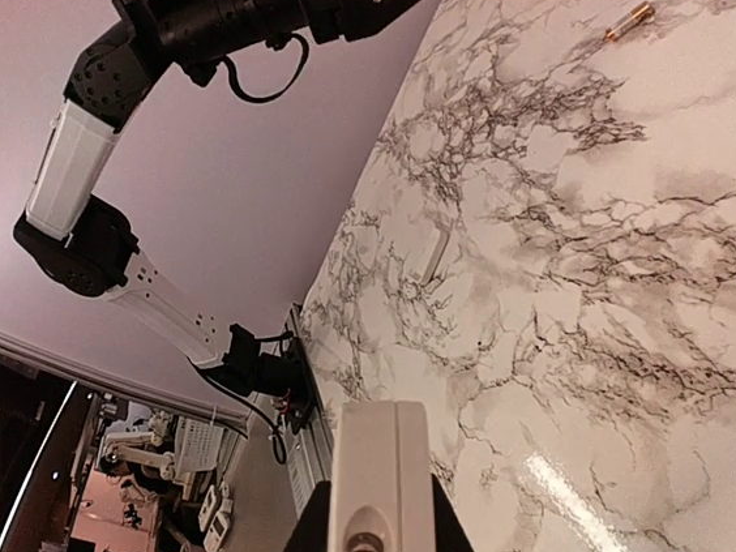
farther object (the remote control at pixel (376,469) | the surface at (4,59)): the surface at (4,59)
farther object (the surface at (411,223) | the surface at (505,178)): the surface at (411,223)
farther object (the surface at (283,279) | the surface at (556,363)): the surface at (283,279)
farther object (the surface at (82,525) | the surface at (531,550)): the surface at (82,525)
